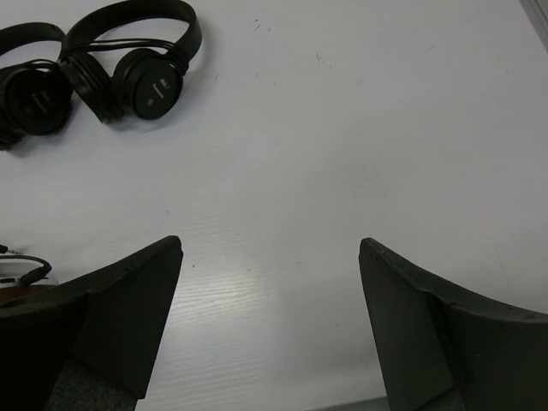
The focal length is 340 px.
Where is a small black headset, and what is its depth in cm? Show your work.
Location: (145, 85)
Opposite edges: (60, 61), (189, 61)
Size in the image = 189 − 60 = 129 px
True size ≈ 12.8 cm
Depth = focal length × true size ÷ size in the image = 340 × 12.8 ÷ 129 = 33.7 cm
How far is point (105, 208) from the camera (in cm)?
34.3
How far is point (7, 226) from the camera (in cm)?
34.7
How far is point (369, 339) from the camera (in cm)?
28.3
